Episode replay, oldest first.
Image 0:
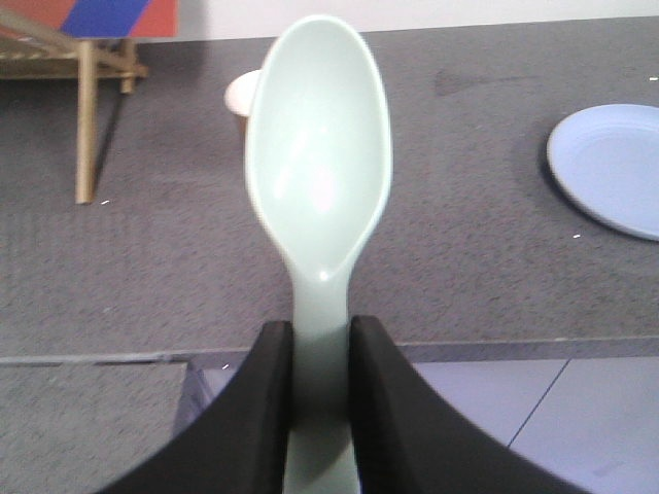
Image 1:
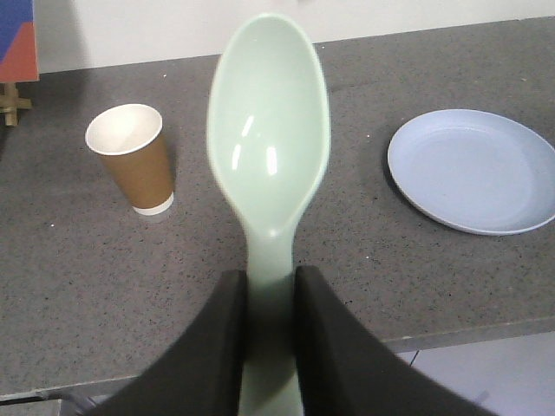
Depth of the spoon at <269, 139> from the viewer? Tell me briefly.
The depth is 14.2 cm.
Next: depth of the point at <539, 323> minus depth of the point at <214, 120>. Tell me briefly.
It's 32.1 cm deeper.
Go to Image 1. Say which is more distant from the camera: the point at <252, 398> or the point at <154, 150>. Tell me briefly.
That's the point at <154, 150>.
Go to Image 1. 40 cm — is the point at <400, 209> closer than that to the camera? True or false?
false
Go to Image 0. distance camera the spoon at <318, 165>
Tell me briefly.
It's about 14.1 cm away.
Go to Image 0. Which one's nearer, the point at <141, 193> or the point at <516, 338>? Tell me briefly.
The nearer one is the point at <516, 338>.
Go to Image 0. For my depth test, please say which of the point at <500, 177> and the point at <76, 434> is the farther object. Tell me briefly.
The point at <500, 177>, it's more distant.
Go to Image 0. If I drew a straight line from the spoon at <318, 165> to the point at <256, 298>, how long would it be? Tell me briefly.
~41.1 cm
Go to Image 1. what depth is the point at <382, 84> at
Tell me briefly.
I'd estimate 74.5 cm.
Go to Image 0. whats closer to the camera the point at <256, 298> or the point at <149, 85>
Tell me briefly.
The point at <256, 298>, by the look of it.
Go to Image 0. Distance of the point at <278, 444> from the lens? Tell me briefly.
Depth: 8.0 cm.
